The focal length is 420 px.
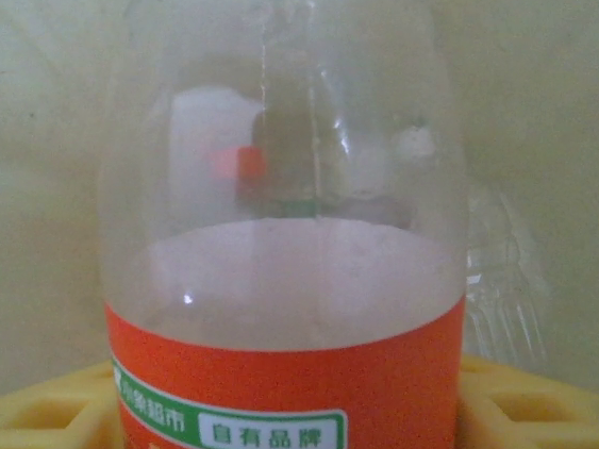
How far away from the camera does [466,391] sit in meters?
0.071

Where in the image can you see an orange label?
(283,372)

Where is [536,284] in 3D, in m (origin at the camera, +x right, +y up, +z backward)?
(0.147, -0.037, -0.262)

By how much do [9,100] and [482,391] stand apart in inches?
15.27

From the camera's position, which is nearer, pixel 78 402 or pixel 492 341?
pixel 78 402

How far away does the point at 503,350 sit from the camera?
26.2 centimetres

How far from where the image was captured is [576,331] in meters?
0.257

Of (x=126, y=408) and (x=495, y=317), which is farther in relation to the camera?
(x=495, y=317)

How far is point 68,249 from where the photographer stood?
1.002 feet

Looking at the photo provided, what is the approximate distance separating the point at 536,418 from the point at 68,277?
0.313 m

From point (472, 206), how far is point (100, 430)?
25.8 cm

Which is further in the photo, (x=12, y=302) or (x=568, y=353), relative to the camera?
(x=12, y=302)

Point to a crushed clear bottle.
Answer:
[502, 264]

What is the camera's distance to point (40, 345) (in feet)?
0.973

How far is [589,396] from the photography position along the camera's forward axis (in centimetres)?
6.9

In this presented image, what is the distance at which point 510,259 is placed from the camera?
26.7cm

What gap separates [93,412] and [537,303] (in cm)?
26.7

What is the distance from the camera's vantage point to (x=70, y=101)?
31.6 cm

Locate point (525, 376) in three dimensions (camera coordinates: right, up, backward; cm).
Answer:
(4.1, -2.8, -7.7)
